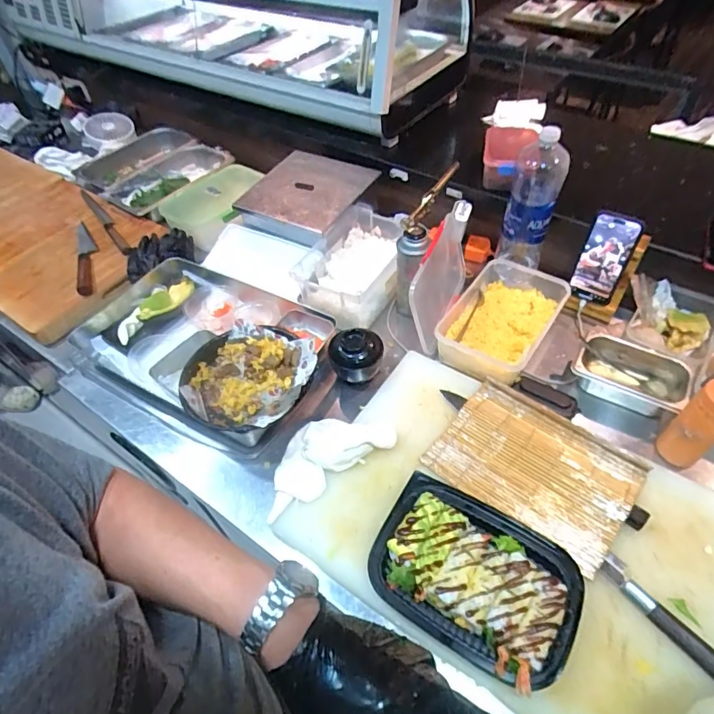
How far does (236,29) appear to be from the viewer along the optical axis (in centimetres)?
136.8

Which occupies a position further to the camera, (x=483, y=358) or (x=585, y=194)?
(x=585, y=194)

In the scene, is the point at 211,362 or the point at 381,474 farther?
the point at 211,362

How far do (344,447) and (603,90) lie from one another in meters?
2.118

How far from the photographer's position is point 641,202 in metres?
0.868

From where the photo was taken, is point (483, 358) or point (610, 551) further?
point (483, 358)

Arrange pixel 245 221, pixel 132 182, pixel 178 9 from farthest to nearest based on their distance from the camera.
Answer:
1. pixel 178 9
2. pixel 132 182
3. pixel 245 221

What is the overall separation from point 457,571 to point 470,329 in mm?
424

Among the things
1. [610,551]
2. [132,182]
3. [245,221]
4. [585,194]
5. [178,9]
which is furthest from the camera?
[178,9]

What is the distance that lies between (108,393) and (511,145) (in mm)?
917

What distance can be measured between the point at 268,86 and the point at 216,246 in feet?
1.269

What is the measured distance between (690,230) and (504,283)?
31.6cm

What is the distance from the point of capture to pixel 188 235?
42.72 inches

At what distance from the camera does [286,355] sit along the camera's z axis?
2.575 ft

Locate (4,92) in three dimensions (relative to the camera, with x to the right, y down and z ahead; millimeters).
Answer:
(-1092, -820, 1450)

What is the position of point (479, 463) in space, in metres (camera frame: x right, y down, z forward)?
(0.184, 0.160, 0.706)

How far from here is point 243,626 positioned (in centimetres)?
34.1

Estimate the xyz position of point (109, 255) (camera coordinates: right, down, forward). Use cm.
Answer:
(-54.4, -22.3, 102.9)

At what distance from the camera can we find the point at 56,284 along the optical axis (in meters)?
0.967

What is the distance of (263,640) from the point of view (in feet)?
1.093

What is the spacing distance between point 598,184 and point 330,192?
53.5 centimetres

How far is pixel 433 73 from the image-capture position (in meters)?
1.063

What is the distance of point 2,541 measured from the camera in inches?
8.75
